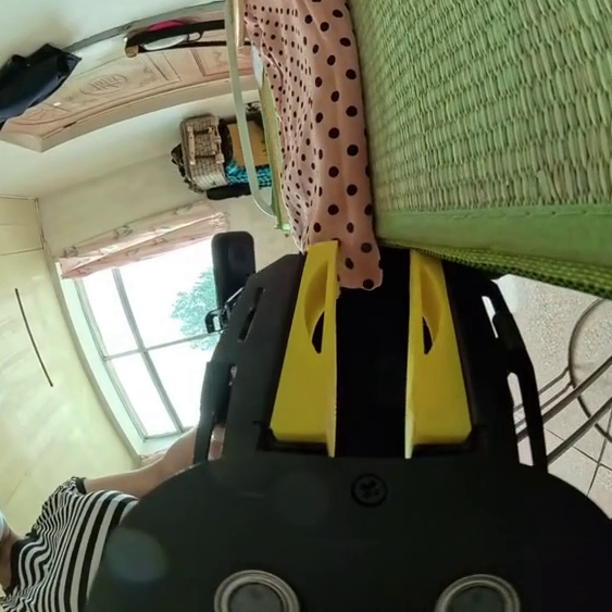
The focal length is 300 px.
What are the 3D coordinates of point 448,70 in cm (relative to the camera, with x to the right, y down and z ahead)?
(4.5, -7.9, 7.4)

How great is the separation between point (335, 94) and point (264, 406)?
0.179 m

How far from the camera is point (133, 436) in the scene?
3687mm

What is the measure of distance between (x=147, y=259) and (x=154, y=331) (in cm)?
86.1

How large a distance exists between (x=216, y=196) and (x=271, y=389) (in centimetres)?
285.5

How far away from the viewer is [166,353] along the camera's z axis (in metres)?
3.474

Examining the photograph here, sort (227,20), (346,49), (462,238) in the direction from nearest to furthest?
1. (462,238)
2. (346,49)
3. (227,20)

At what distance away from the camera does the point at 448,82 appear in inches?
3.01

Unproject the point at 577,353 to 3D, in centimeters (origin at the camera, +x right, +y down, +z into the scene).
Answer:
(63.7, 14.6, 53.8)

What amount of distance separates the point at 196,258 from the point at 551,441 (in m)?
3.143

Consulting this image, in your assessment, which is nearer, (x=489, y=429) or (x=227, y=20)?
(x=489, y=429)

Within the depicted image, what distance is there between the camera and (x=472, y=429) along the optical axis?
0.059 m

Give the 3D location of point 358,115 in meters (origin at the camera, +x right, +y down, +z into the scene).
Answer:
(0.028, -0.114, 0.158)

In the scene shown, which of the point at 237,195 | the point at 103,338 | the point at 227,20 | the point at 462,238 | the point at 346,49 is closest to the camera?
the point at 462,238

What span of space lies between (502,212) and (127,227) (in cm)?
333.7

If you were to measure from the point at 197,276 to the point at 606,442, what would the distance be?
130.53 inches

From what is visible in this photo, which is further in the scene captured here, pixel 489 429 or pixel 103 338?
pixel 103 338

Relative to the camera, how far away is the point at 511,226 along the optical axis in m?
0.070

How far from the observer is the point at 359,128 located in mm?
161

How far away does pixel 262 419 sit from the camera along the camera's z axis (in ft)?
0.226

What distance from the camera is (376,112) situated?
0.141 m

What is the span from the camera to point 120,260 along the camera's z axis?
9.390 ft

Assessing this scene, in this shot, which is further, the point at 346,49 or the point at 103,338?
the point at 103,338
